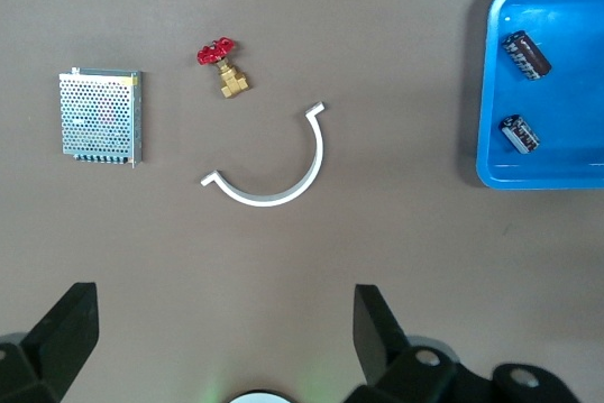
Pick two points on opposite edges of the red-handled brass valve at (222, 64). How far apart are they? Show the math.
Actual size ~ 7.1 cm
Edge pixels: (212, 44), (237, 93)
Size in the image = sqrt((237 - 212)**2 + (93 - 44)**2) = 55 px
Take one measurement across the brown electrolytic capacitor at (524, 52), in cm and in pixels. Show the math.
Actual size ~ 6.5 cm
Edge pixels: (511, 35), (542, 76)
Size in the image = sqrt((542 - 511)**2 + (76 - 35)**2) = 51 px
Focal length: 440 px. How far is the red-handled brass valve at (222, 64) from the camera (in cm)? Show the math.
Distance from the camera = focal length * actual size / size in the image = 440 * 7.1 / 55 = 56.8 cm
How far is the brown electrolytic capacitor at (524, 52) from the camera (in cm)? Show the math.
Distance from the camera = focal length * actual size / size in the image = 440 * 6.5 / 51 = 56.1 cm
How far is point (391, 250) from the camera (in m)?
0.637
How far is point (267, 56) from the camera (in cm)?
58.5
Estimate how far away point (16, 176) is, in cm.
64.2
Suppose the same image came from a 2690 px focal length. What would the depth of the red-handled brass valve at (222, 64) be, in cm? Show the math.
Distance from the camera = focal length * actual size / size in the image = 2690 * 7.1 / 55 = 347.3 cm
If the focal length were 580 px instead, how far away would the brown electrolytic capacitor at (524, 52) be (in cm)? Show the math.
Distance from the camera = focal length * actual size / size in the image = 580 * 6.5 / 51 = 73.9 cm
